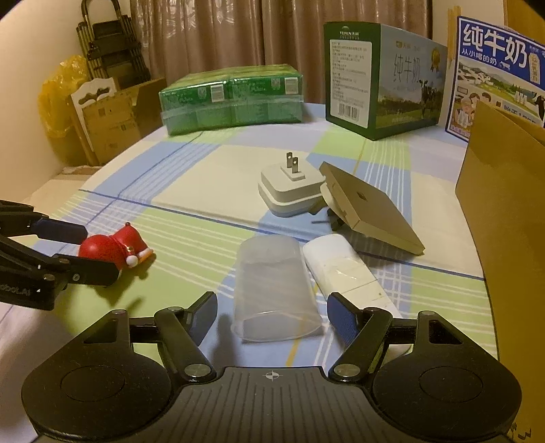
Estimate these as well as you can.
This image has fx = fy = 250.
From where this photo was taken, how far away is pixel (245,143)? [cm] 38.9 cm.
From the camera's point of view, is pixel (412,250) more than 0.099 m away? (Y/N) Y.
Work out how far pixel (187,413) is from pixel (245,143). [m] 0.394 m.
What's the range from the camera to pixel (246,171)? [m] 0.322 m.
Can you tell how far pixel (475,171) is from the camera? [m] 0.206 m.
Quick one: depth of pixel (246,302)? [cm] 12.6 cm.
